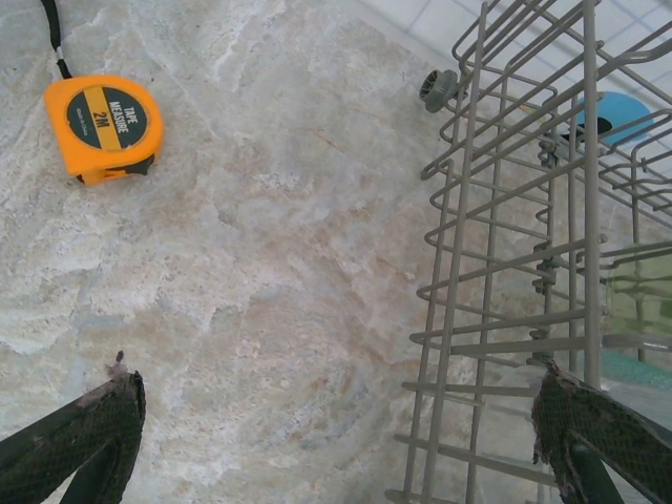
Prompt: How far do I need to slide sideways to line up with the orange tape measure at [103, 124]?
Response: Left: 5.3 inches.

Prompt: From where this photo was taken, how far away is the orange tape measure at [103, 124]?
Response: About 9.1 inches.

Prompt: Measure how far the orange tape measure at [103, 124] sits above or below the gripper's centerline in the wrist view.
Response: Up: 1.2 inches.

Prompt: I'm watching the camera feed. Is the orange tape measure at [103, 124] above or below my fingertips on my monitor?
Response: Above.

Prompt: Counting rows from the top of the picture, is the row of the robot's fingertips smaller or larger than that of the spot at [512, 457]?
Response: Smaller.

